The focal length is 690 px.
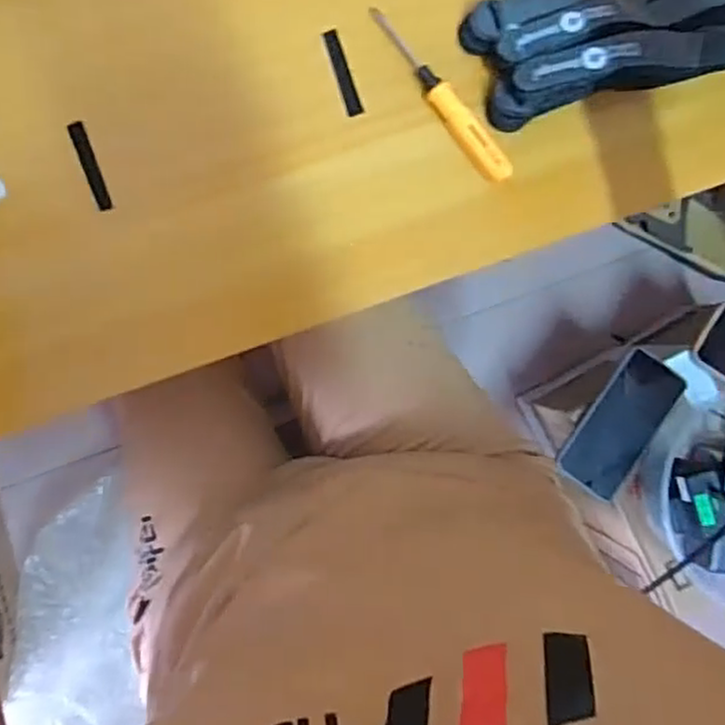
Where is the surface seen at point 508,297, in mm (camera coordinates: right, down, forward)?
(209, -96, 1009)

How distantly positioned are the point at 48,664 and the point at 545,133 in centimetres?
77.8

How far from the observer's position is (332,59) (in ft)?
1.35

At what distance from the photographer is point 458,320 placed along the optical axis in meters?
1.01

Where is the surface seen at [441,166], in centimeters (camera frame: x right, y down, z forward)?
(4.8, -12.1, 41.9)

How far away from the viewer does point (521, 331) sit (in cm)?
102.1

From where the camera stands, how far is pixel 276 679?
0.27 m

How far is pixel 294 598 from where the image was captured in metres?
0.33

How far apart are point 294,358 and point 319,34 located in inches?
8.72

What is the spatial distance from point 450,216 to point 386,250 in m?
0.04

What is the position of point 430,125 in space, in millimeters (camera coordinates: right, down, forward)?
(41, -145, 416)

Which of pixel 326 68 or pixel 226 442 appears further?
pixel 226 442

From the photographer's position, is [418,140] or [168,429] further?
[168,429]

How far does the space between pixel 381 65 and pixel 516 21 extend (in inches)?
3.25

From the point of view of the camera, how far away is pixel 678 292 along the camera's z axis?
38.14 inches

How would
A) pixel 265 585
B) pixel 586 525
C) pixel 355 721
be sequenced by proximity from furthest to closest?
pixel 586 525
pixel 265 585
pixel 355 721

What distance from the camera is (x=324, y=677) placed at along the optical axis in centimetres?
26.4

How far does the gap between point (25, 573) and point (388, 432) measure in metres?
0.53

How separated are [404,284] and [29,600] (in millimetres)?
633

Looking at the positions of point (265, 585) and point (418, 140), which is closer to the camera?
point (265, 585)

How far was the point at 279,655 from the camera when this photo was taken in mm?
287

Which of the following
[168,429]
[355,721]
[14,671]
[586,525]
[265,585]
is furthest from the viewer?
[586,525]

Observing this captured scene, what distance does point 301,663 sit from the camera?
0.28m
